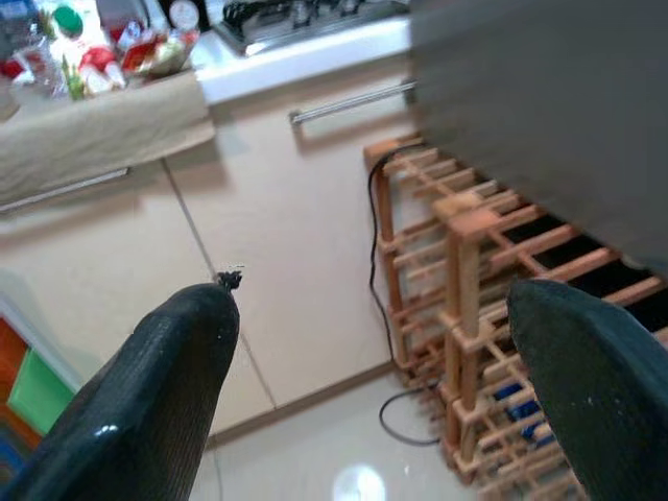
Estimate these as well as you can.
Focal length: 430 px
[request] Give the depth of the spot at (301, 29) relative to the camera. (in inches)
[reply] 22.5 inches.
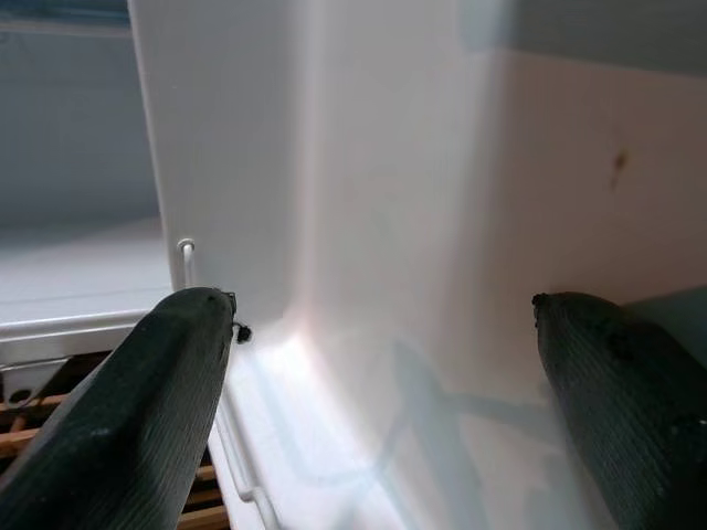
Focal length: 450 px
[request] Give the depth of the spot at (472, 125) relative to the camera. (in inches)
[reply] 4.4 inches.
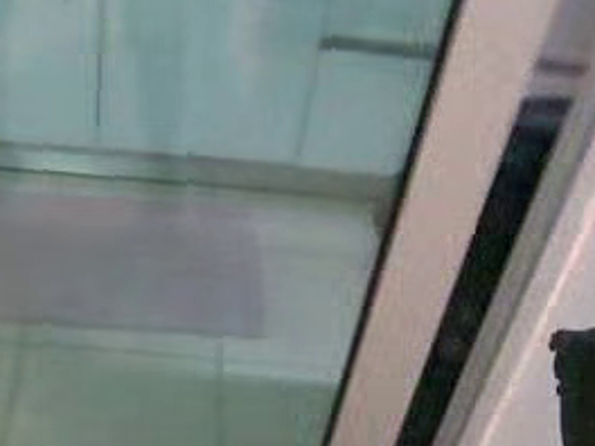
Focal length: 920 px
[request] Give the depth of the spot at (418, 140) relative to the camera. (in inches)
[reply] 22.0 inches.
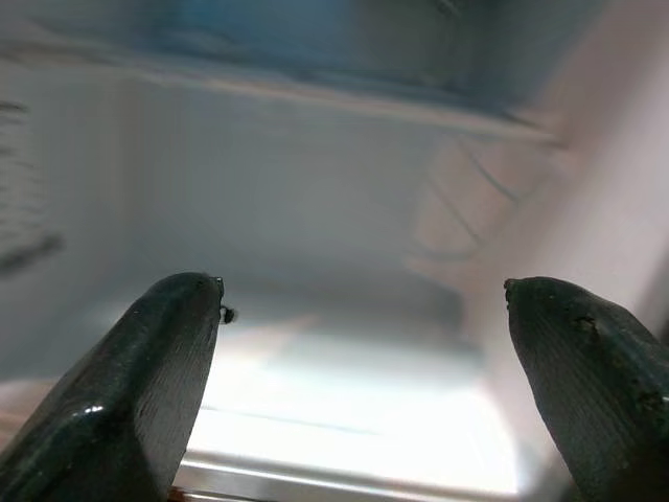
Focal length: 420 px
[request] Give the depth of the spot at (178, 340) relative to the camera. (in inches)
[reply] 2.8 inches.
